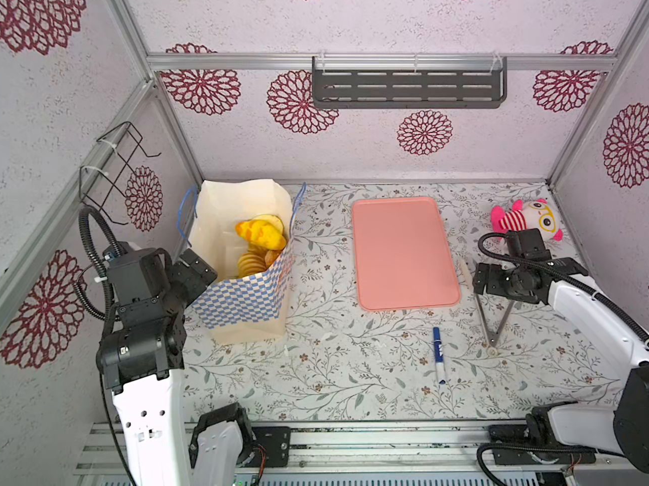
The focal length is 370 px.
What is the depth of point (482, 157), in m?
1.228
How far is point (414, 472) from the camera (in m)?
0.732
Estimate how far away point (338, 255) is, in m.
1.062
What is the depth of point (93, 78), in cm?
78.5
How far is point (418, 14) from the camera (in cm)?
88.0
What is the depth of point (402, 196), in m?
1.206
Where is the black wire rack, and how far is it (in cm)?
(122, 145), 82.9 cm
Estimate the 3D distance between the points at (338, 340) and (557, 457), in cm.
49.2
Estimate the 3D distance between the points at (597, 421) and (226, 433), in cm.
57.0
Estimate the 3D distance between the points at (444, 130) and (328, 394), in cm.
80.3
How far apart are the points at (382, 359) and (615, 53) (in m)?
0.958
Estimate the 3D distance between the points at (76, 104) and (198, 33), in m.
0.328
